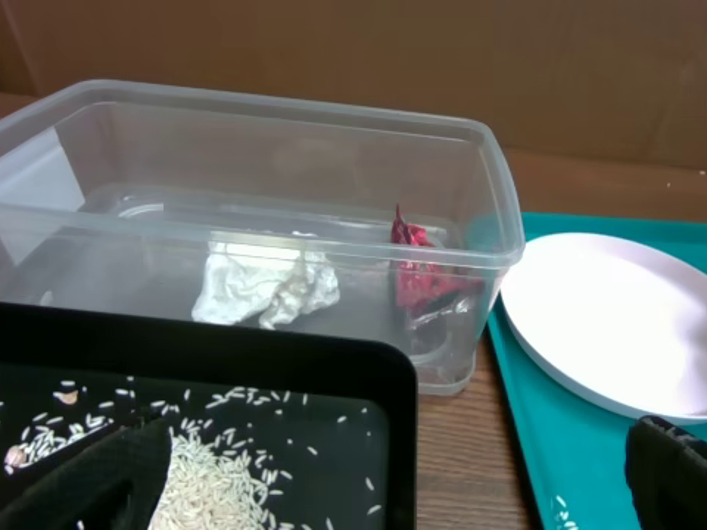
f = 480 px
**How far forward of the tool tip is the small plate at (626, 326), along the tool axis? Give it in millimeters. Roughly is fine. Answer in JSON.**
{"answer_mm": 227}

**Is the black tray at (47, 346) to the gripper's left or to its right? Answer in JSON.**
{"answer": "left"}

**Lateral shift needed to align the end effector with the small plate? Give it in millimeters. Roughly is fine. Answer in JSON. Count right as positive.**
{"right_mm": 167}

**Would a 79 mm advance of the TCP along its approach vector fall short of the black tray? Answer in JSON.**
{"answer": true}

